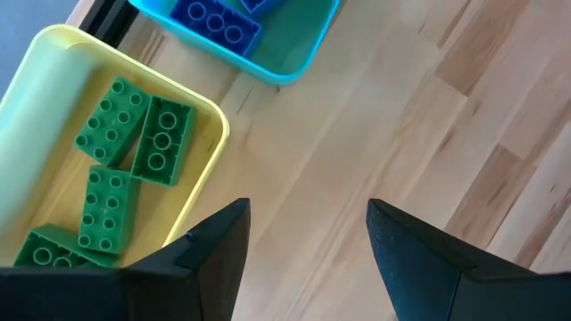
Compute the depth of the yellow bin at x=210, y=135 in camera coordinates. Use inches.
9.4 in
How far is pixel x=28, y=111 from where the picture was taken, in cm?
18.5 cm
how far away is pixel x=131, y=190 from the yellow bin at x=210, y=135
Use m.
0.074 m
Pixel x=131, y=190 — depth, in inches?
8.8 in
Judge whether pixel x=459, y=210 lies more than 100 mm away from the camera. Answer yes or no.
yes
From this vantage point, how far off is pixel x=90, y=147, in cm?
21.6 cm
